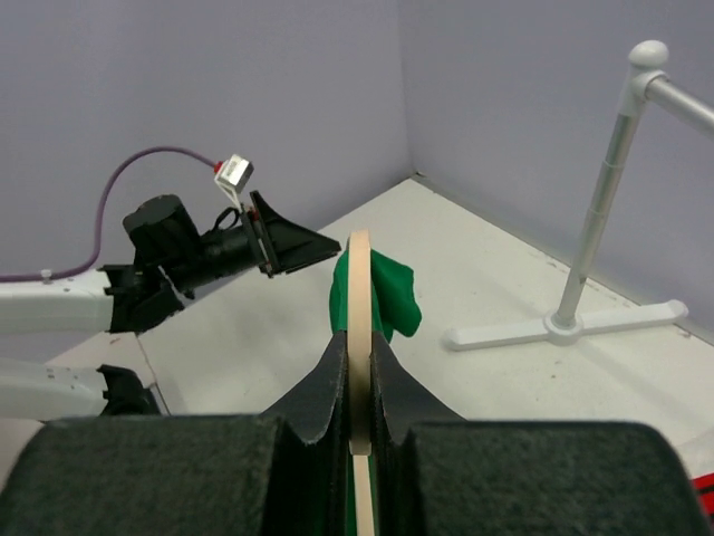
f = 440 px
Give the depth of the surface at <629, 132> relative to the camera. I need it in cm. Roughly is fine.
Its depth is about 44 cm.
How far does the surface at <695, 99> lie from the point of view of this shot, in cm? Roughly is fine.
Depth: 35 cm.
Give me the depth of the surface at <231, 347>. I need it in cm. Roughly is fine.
The depth is 79 cm.
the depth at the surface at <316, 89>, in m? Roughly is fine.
Roughly 0.86 m.
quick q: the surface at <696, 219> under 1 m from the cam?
yes
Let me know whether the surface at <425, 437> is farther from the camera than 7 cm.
no
